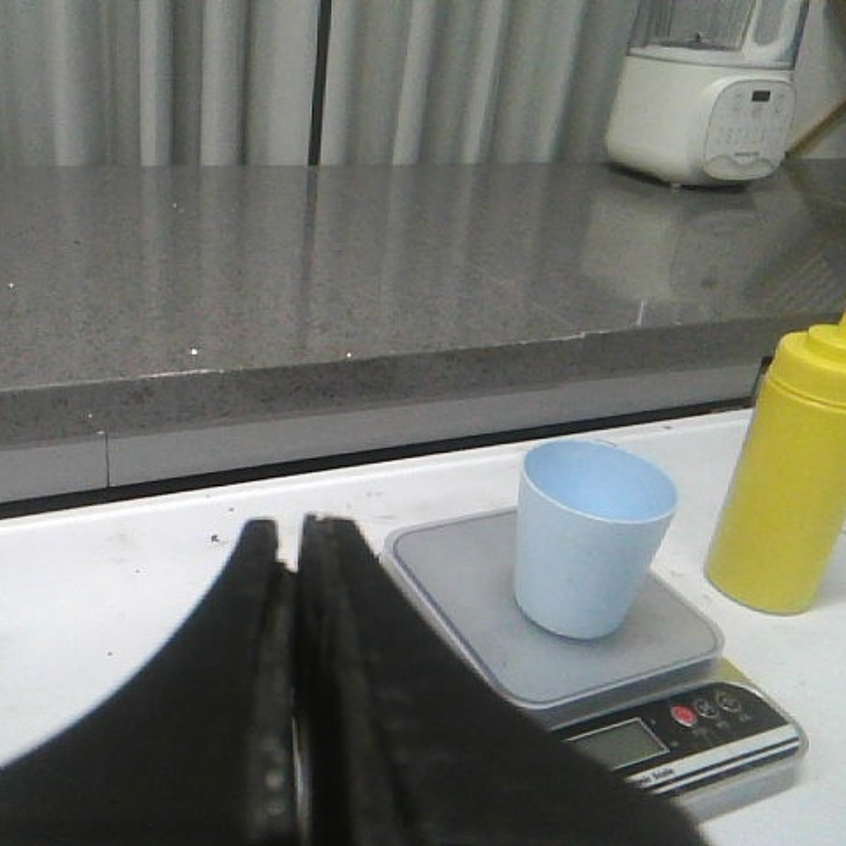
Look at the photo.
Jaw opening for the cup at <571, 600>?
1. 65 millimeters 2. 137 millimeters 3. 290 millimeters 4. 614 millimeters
1
